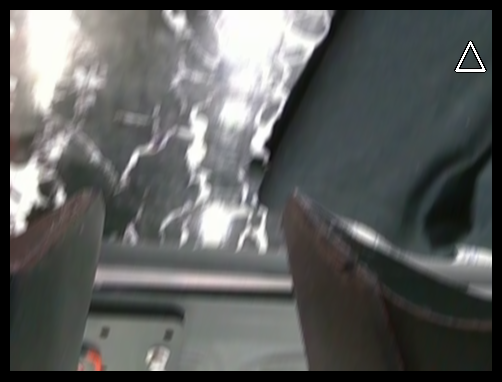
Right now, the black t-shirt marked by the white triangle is 17.3 centimeters from the gripper tips.
